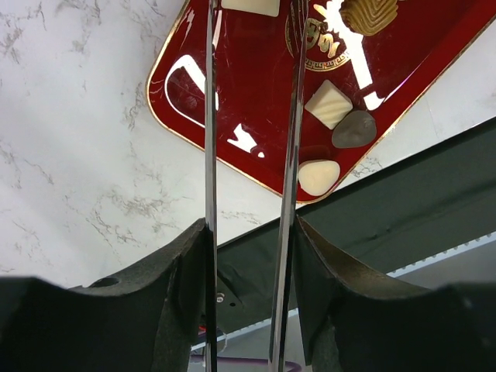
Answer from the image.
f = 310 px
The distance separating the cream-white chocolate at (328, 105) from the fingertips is one hundred twenty-one millimetres.
